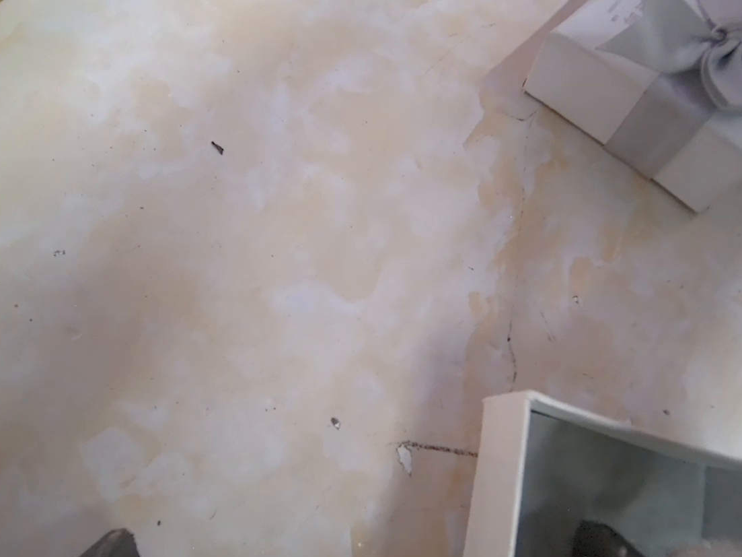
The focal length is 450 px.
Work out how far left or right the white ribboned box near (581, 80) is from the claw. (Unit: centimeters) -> 8.1 cm to the right.
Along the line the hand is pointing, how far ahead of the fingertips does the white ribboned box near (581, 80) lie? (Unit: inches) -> 4.4 in.
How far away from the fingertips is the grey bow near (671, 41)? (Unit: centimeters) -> 16.7 cm.
